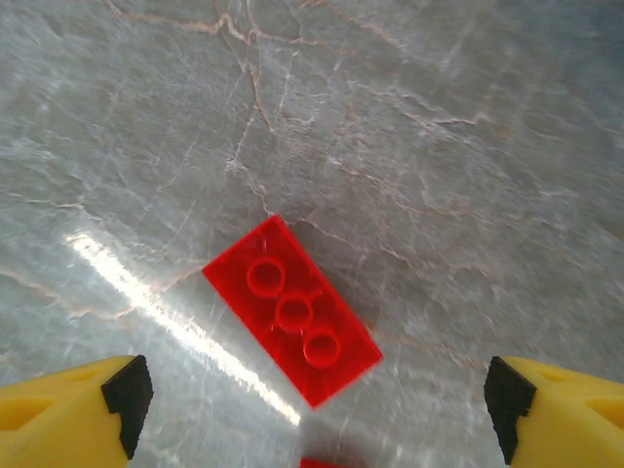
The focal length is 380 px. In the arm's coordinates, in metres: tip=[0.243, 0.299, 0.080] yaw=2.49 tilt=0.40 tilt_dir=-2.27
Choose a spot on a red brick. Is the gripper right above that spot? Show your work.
Red brick: pixel (292, 312)
Going straight down, the gripper lands at: (314, 325)
Offset right in the image ~ -0.008 m
Offset up in the image ~ 0.004 m
Image right, in the arm's axes = (cos(yaw), sin(yaw)) = (cos(2.49), sin(2.49)) = (-0.795, 0.606)
Image up, in the arm's axes = (-sin(yaw), cos(yaw)) = (-0.606, -0.795)
Move = offset right * image right + offset up * image up = -0.008 * (-0.795, 0.606) + 0.004 * (-0.606, -0.795) = (0.004, -0.008) m
Target = tip + move = (0.243, 0.299) + (0.004, -0.008) = (0.247, 0.291) m
Length of the move = sqrt(0.004**2 + (-0.008)**2) = 0.009 m
Lined up (within 0.02 m)? 0.009 < 0.02, so yes
